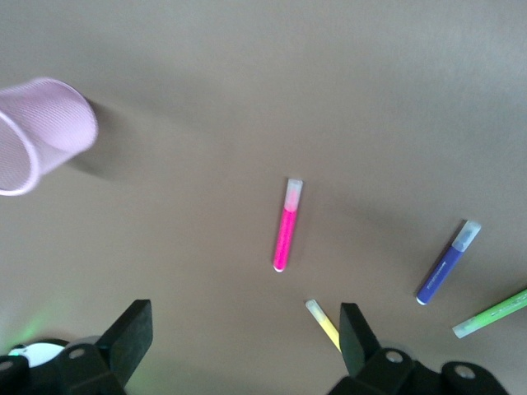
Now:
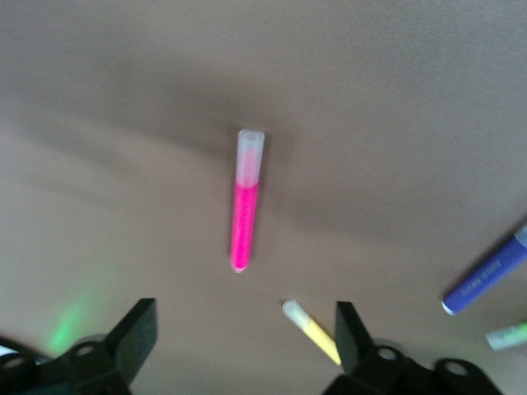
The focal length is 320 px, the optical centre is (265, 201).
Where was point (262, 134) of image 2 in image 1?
[301, 181]
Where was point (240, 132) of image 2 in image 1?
[289, 179]
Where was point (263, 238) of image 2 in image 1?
[296, 247]
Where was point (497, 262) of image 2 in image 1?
[444, 262]
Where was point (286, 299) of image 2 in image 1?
[308, 299]
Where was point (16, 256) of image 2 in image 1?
[121, 262]
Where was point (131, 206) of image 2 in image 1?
[214, 225]
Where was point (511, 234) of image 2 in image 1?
[449, 243]
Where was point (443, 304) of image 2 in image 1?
[416, 297]
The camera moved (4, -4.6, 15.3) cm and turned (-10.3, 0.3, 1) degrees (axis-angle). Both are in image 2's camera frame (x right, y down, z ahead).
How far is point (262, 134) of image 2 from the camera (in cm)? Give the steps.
Same point in image 1: (301, 181)
Lens distortion: small
Without the rotation = (301, 181) rotated by (10.3, -0.3, -1) degrees = (299, 121)
Shift in x = 299 - 262 = 37 px
Pixels from centre = 299 - 265 = 34 px
Depth = (focal length * move right - pixels from centre * move ahead) / shift = (320 * 4 - 34 * 15.3) / 37 = (1280 - 520.2) / 37 = 759.8 / 37 = 20.5 cm
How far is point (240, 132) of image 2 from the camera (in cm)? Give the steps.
Same point in image 1: (289, 179)
Lens distortion: small
Without the rotation = (289, 179) rotated by (10.3, -0.3, -1) degrees = (287, 119)
Shift in x = 287 - 240 = 47 px
Pixels from centre = 287 - 265 = 22 px
Depth = (focal length * move right - pixels from centre * move ahead) / shift = (320 * 4 - 22 * 15.3) / 47 = (1280 - 336.6) / 47 = 943.4 / 47 = 20.1 cm
